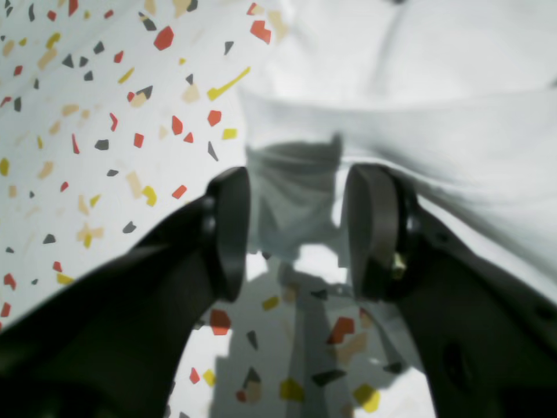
What's the 3D distance pixel column 390, row 158 to pixel column 205, row 393 (centimetres)? Roughly is fine. Answer: 15 cm
which of pixel column 487, row 282 and pixel column 205, row 393 does the camera see from farther away Answer: Pixel column 205, row 393
When you look at this photo, can you tell me which of the two, pixel column 463, row 62 or pixel column 188, row 349, is positioned farther away from the camera that took it? Answer: Pixel column 188, row 349
how far is it pixel column 188, row 349 to pixel column 487, row 282
Report lengths in centimetres. Roughly is fine. Answer: 16 cm
How far apart are pixel column 390, row 28 and pixel column 463, row 62 in real space, point to point (centimetres)? Roughly is fine. Answer: 4 cm
